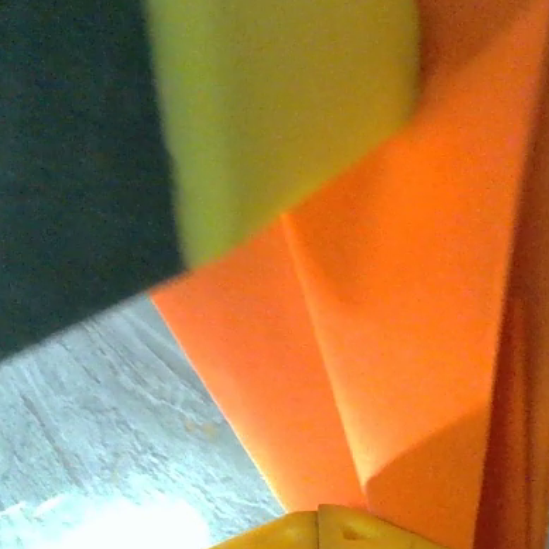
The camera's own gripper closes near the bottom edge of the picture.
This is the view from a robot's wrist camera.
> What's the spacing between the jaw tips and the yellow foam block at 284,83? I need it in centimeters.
7.2
